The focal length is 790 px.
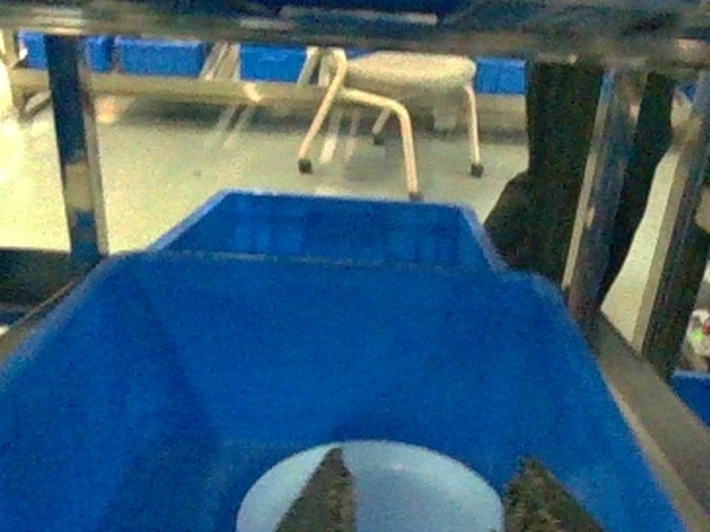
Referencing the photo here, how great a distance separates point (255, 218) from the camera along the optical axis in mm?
1059

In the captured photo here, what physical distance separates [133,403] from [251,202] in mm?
502

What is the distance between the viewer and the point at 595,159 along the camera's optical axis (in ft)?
3.100

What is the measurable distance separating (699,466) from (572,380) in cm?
27.4

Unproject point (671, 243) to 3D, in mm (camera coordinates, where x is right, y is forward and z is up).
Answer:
(381, 947, 27)

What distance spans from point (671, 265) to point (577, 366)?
1.828ft

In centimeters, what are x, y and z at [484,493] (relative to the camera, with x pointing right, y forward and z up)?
(9.3, 56.4, -16.6)

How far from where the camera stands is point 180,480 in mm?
591

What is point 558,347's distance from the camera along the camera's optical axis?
0.507 m

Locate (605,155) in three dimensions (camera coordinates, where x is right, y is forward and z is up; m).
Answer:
(0.302, 0.957, 0.133)

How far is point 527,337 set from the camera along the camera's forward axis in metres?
0.588

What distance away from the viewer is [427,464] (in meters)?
0.597

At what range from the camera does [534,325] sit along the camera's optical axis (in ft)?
1.878

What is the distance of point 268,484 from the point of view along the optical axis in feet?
1.848

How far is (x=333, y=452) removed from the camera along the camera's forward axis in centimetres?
10.8
